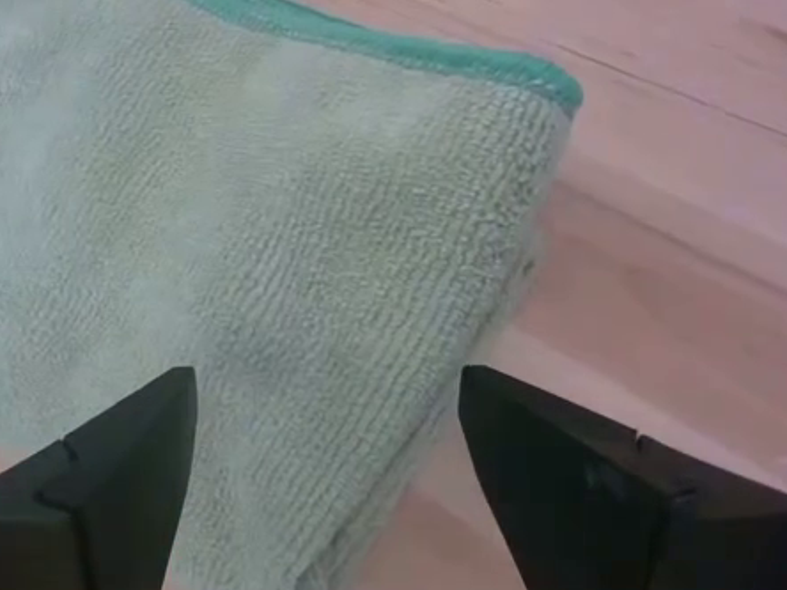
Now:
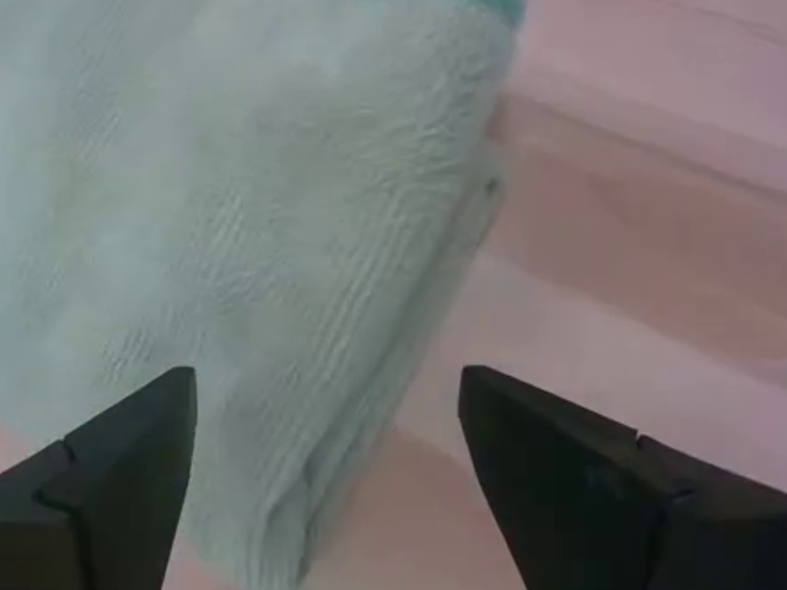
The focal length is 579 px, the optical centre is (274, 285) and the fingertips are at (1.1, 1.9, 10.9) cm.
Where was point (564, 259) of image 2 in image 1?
[594, 342]
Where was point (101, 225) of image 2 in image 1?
[135, 269]
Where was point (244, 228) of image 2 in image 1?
[282, 288]
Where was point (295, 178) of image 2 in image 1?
[339, 244]
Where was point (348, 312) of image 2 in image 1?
[390, 386]
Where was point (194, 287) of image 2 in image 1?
[226, 344]
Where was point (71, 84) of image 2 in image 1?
[115, 122]
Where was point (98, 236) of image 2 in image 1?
[131, 279]
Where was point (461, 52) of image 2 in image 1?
[520, 143]
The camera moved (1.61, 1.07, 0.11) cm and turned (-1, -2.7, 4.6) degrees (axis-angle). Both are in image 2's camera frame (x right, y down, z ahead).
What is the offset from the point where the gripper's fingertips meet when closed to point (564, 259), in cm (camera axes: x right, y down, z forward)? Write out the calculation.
Match in image 1: (594, 342)
Lens distortion: small
With the camera's turn undone = (594, 342) rotated by (1, 2.7, -4.6) degrees = (633, 306)
Shift in x = 633 − 564 = 69 px
Pixels from centre = 633 − 274 = 359 px
Depth = (focal length × move right − pixels from centre × move ahead) ÷ shift = (579 × 1.61 − 359 × 0.11) ÷ 69 = (932.19 − 39.49) ÷ 69 = 892.7 ÷ 69 = 12.9 cm
Right of the camera = (x − centre x) × depth ÷ focal length = (564 − 274) × 12.9 ÷ 579 = 6.5 cm
Down from the camera = (y − centre y) × depth ÷ focal length = (259 − 285) × 12.9 ÷ 579 = -0.6 cm
Offset = (right, down, depth) − fingertips = (6.5, -0.6, 12.9) − (1.1, 1.9, 10.9) = (5.4, -2.5, 2.0) cm
Would the fingertips close on that exact spot? no
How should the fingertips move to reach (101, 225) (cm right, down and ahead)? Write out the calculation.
Match in image 1: (135, 269)
Lens distortion: small
With the camera's turn undone = (135, 269) rotated by (1, 2.7, -4.6) degrees = (162, 269)
Shift in x = 162 − 101 = 61 px
Pixels from centre = 162 − 274 = -112 px
Depth = (focal length × move right − pixels from centre × move ahead) ÷ shift = (579 × 1.61 − (-112) × 0.11) ÷ 61 = (932.19 − (-12.32)) ÷ 61 = 944.51 ÷ 61 = 15.5 cm
Right of the camera = (x − centre x) × depth ÷ focal length = (101 − 274) × 15.5 ÷ 579 = -4.6 cm
Down from the camera = (y − centre y) × depth ÷ focal length = (225 − 285) × 15.5 ÷ 579 = -1.6 cm
Offset = (right, down, depth) − fingertips = (-4.6, -1.6, 15.5) − (1.1, 1.9, 10.9) = (-5.7, -3.5, 4.6) cm
Would the fingertips close on that exact spot? no
